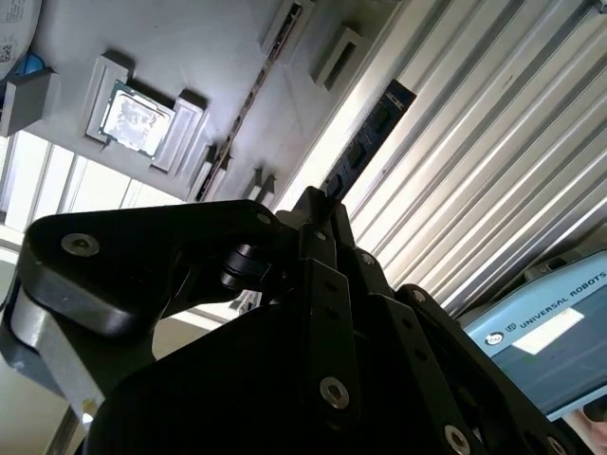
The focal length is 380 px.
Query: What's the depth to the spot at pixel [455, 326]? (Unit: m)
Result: roughly 0.109 m
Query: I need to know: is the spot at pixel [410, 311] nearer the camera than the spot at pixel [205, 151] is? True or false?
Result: true
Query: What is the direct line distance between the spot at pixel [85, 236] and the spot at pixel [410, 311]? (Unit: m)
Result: roughly 0.079 m
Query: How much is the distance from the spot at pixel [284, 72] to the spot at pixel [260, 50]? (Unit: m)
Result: roughly 0.019 m
